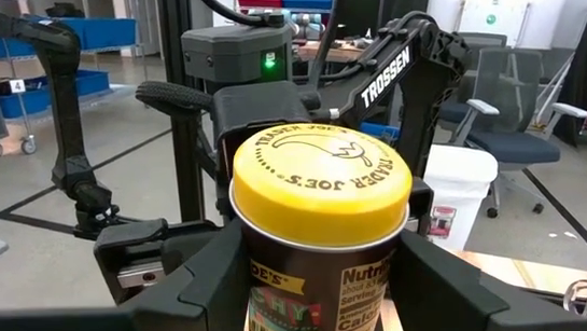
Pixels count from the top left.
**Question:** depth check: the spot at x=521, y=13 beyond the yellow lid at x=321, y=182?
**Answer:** yes

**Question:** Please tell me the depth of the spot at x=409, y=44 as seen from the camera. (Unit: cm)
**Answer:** about 39.7 cm

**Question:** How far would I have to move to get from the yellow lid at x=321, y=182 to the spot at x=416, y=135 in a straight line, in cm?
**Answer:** about 44.7 cm

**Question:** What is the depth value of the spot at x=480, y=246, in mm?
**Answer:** about 2143 mm

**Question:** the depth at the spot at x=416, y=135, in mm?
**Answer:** about 494 mm

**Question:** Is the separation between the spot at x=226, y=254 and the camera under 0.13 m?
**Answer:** yes

